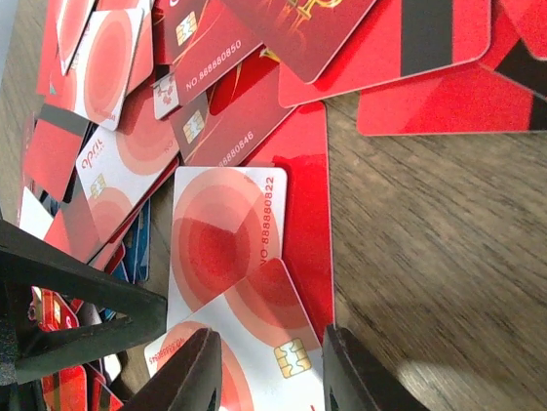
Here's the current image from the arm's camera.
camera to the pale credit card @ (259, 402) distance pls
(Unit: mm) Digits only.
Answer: 112
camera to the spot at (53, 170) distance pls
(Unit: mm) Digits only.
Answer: 213
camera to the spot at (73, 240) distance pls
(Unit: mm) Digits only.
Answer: 189
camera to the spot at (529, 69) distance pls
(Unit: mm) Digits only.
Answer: 70
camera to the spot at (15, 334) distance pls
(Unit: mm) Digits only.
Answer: 142
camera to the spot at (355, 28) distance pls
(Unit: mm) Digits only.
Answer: 94
